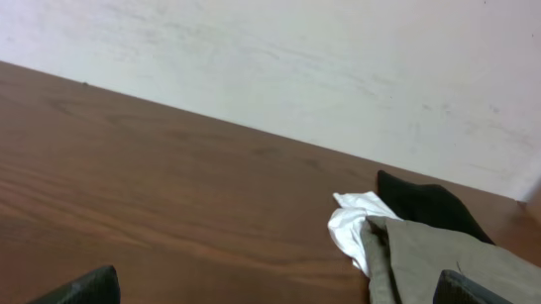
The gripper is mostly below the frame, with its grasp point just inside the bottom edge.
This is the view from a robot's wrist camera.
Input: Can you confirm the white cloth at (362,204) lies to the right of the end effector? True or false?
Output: true
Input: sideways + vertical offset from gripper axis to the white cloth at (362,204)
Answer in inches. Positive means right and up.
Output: (+5, -6)
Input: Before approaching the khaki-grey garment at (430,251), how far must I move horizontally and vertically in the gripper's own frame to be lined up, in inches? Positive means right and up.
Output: (+6, -5)
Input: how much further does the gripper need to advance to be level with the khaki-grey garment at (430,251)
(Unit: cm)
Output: 20
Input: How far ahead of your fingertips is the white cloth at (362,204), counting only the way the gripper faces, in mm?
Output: 335
